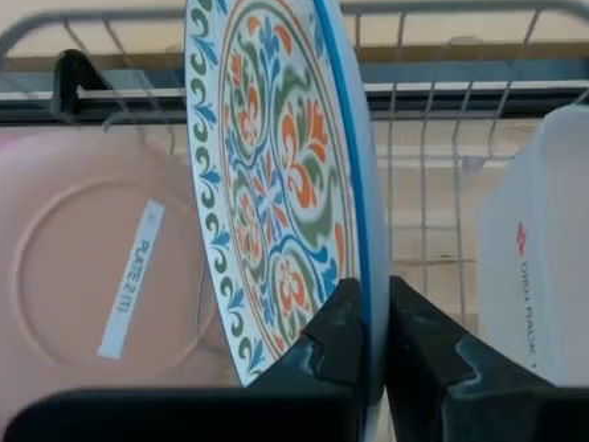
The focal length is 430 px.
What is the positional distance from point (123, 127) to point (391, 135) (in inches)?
10.91

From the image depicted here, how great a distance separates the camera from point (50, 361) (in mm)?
229

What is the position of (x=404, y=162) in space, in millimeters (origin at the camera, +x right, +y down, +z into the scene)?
(103, -55, 392)

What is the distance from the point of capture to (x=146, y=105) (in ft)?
1.533

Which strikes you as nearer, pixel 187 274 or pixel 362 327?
pixel 362 327

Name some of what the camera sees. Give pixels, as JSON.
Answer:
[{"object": "white plastic holder", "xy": [587, 250]}]

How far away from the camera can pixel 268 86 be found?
0.157 metres

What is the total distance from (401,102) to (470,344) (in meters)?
0.371

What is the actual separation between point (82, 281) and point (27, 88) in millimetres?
379

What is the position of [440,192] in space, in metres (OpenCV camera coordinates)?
(0.131, -0.025, 0.374)

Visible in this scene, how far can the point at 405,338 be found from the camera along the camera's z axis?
0.075 metres

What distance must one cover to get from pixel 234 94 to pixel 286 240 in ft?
0.225

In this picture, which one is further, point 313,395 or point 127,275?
point 127,275

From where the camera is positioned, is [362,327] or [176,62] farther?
[176,62]

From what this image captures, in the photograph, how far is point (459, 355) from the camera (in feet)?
0.208

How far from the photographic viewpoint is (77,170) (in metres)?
0.255

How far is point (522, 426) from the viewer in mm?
39

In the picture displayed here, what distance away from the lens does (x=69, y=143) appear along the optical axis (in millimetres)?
259
